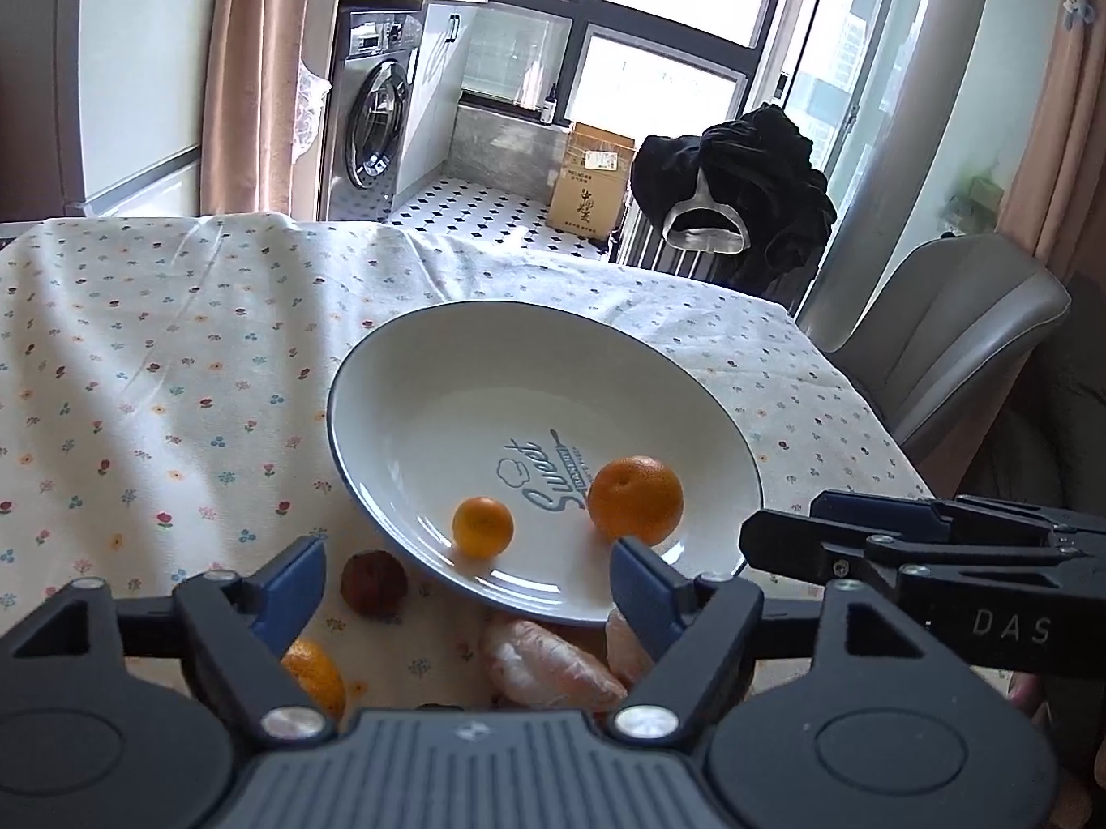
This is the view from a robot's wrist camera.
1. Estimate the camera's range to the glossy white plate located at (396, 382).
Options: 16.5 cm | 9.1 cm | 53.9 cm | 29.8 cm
29.8 cm
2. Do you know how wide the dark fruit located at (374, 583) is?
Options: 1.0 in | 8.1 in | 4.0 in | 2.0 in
1.0 in
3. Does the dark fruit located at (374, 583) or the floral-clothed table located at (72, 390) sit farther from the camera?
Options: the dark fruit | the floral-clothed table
the floral-clothed table
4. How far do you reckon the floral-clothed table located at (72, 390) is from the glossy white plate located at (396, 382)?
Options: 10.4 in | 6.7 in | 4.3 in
6.7 in
